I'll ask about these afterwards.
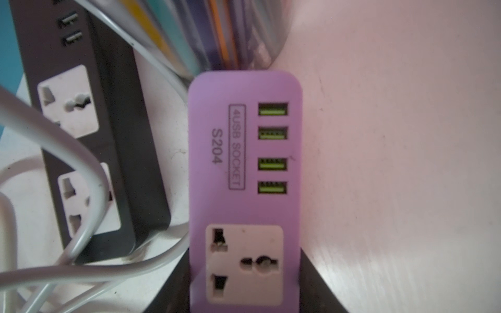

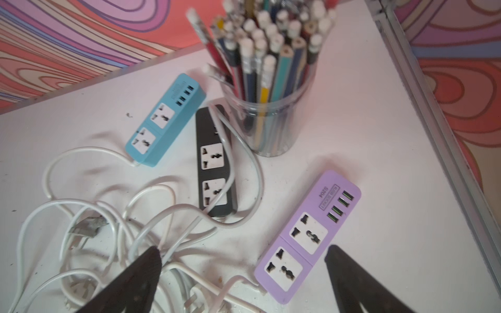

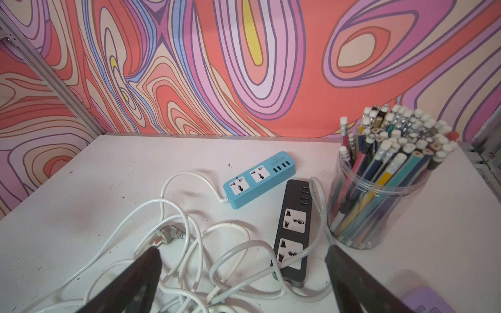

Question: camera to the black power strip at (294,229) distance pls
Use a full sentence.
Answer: From where the picture was taken, the black power strip at (294,229) is about 0.281 meters away.

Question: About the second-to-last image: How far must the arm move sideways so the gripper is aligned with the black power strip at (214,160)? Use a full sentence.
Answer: The lateral shift required before the jaws line up with the black power strip at (214,160) is 0.043 meters to the left.

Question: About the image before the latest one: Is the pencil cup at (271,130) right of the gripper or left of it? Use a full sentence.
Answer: With the gripper as reference, the pencil cup at (271,130) sits to the right.

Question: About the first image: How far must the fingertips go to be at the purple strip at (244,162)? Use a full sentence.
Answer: Measured at the fingertips, my distance to the purple strip at (244,162) is 0.055 meters.

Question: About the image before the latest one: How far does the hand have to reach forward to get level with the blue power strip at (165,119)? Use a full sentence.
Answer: In the gripper's forward direction, the gap from the tips to the blue power strip at (165,119) measures 0.228 meters.

